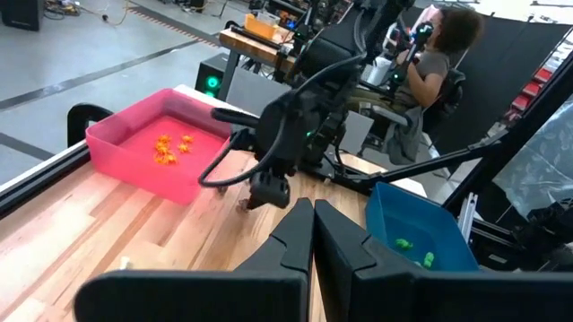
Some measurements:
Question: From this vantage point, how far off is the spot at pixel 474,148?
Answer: Its depth is about 61.0 cm.

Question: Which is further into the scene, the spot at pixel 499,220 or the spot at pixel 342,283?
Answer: The spot at pixel 499,220 is further.

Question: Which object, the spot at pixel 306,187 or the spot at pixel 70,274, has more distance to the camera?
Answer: The spot at pixel 306,187 is deeper.

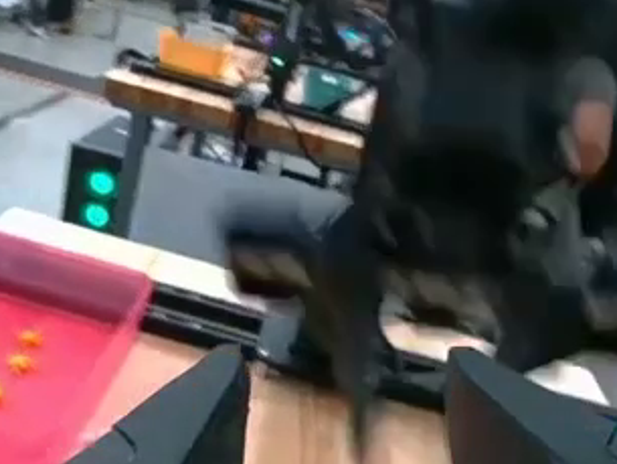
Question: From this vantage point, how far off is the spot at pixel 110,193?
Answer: Its depth is about 217.8 cm.

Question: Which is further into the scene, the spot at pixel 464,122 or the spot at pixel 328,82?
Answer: The spot at pixel 328,82 is further.

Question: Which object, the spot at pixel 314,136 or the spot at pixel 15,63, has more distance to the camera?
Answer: The spot at pixel 15,63 is deeper.

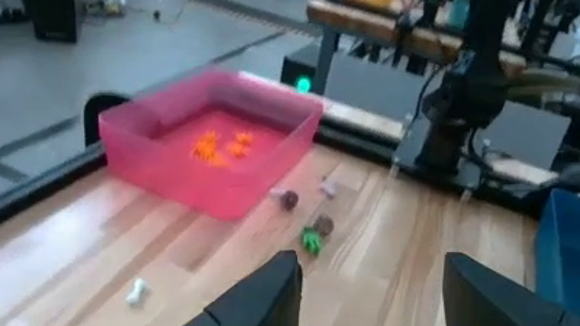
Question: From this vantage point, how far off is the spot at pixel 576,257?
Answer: Its depth is about 55.8 cm.

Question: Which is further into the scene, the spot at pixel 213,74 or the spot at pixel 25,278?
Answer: The spot at pixel 213,74 is further.

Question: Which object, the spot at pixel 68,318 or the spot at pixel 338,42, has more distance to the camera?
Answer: The spot at pixel 338,42 is deeper.

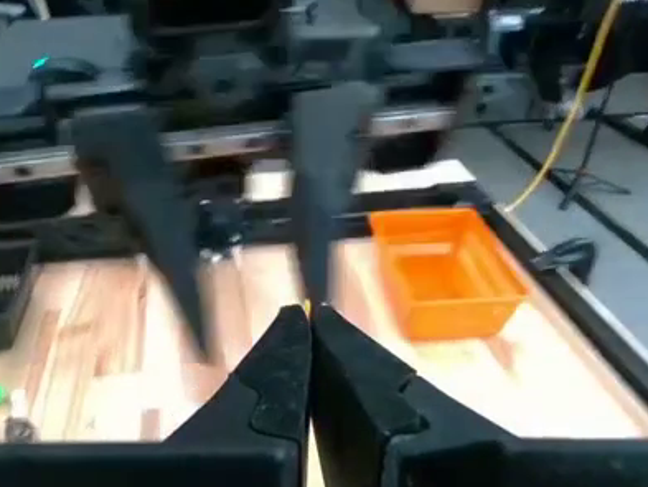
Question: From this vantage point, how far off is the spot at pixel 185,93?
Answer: Its depth is about 17.9 cm.

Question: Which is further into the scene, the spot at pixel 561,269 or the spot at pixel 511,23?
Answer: The spot at pixel 511,23 is further.

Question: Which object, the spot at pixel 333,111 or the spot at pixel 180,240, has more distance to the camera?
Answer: The spot at pixel 333,111 is deeper.

